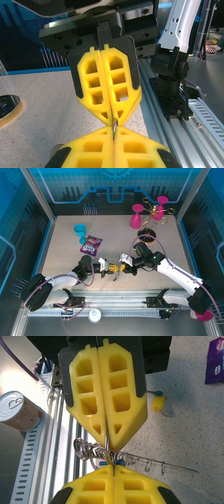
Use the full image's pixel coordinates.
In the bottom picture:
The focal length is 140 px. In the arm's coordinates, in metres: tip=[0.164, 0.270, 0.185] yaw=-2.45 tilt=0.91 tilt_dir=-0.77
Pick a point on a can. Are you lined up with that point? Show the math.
Can: pixel (19, 411)
Going straight down, the gripper lands at: (127, 480)
Offset right in the image ≈ -0.210 m
Offset up in the image ≈ 0.130 m
Image right, in the arm's axes = (cos(yaw), sin(yaw)) = (cos(-2.45), sin(-2.45)) = (-0.770, -0.638)
Image up, in the arm's axes = (-sin(yaw), cos(yaw)) = (0.638, -0.770)
Move = offset right × image right + offset up × image up = -0.210 × (-0.770, -0.638) + 0.130 × (0.638, -0.770) = (0.245, 0.034) m
Goal = tip + move = (0.164, 0.270) + (0.245, 0.034) = (0.409, 0.304) m
Distance to move = √(0.245² + 0.034²) = 0.247 m
Lined up (within 0.02 m)? 0.247 ≥ 0.02, so no
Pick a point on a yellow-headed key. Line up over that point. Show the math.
Yellow-headed key: pixel (158, 402)
Going straight down, the gripper lands at: (127, 480)
Offset right in the image ≈ 0.075 m
Offset up in the image ≈ 0.155 m
Image right, in the arm's axes = (cos(yaw), sin(yaw)) = (cos(-2.45), sin(-2.45)) = (-0.770, -0.638)
Image up, in the arm's axes = (-sin(yaw), cos(yaw)) = (0.638, -0.770)
Move = offset right × image right + offset up × image up = 0.075 × (-0.770, -0.638) + 0.155 × (0.638, -0.770) = (0.041, -0.167) m
Goal = tip + move = (0.164, 0.270) + (0.041, -0.167) = (0.205, 0.103) m
Distance to move = √(0.041² + (-0.167)²) = 0.172 m
Lined up before the move (within 0.02 m)? 0.172 ≥ 0.02, so no
